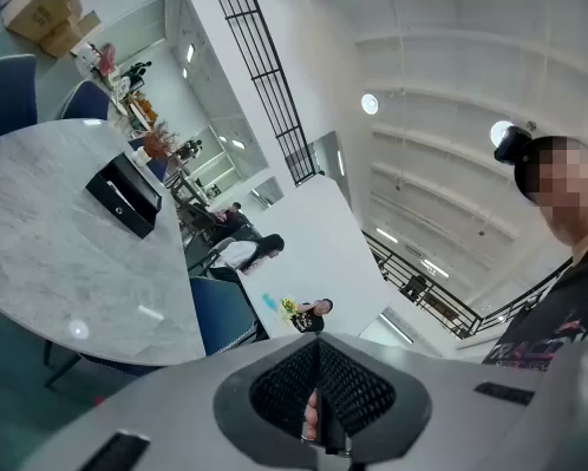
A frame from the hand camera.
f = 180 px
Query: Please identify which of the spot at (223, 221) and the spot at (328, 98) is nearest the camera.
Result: The spot at (223, 221)
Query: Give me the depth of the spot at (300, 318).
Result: Around 1.55m
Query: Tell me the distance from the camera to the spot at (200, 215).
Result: Around 2.29m
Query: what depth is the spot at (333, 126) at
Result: Around 4.64m
